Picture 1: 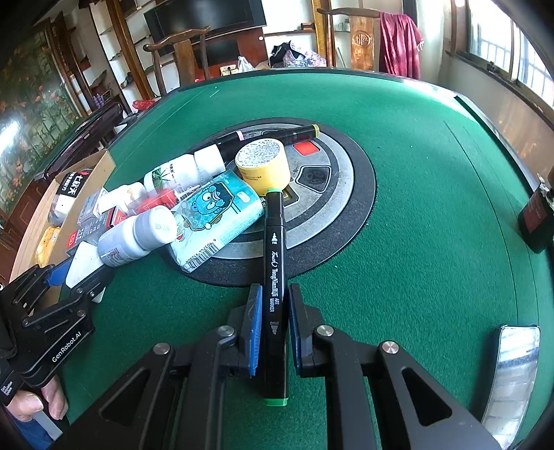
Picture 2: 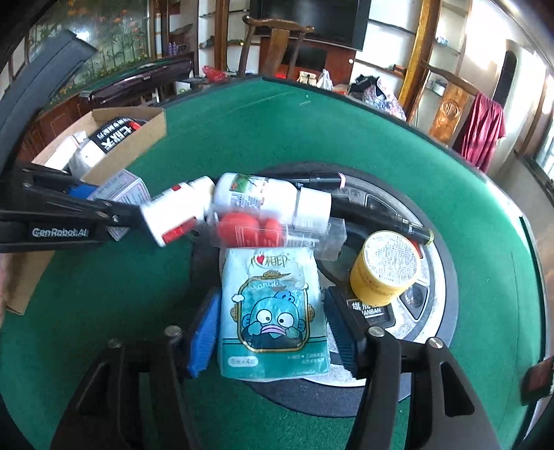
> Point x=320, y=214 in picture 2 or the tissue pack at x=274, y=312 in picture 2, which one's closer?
The tissue pack at x=274, y=312 in picture 2 is closer to the camera.
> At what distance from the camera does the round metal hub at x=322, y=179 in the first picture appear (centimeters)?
Looks like 18.0 centimeters.
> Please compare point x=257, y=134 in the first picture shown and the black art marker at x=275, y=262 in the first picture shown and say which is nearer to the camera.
The black art marker at x=275, y=262 in the first picture shown sits closer.
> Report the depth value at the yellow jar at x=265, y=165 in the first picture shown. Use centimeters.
That's 15.1 centimeters.
